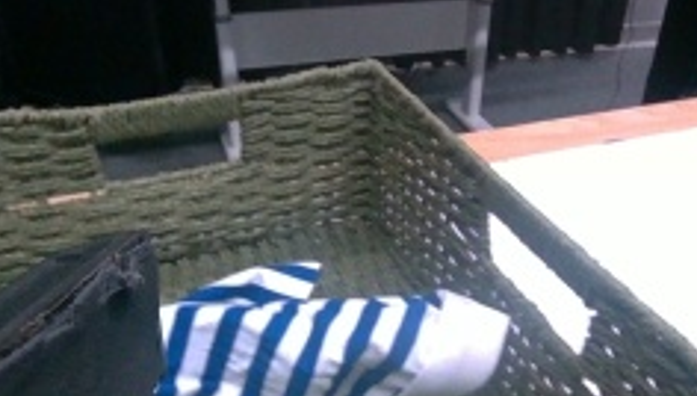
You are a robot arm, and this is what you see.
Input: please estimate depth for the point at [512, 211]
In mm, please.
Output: 269 mm.
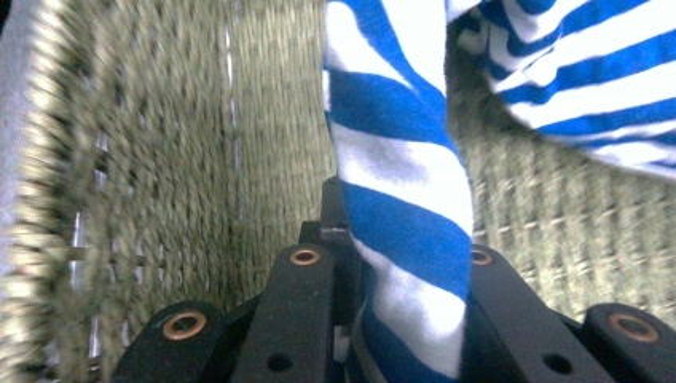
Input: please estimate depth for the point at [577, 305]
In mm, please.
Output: 160 mm.
